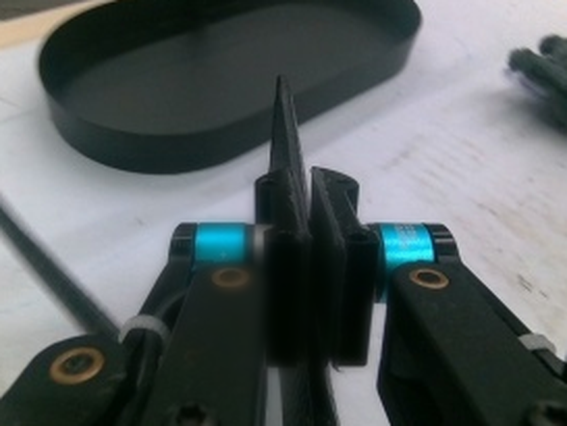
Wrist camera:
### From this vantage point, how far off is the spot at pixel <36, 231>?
8.6in.

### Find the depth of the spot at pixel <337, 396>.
7.4in.

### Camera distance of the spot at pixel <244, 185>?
10.1in.

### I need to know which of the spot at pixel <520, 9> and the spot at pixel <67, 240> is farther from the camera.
The spot at pixel <520, 9>.

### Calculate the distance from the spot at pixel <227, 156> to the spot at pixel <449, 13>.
11.7in.

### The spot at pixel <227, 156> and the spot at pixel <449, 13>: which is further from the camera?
The spot at pixel <449, 13>.

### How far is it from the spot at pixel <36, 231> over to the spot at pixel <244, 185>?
4.3in.

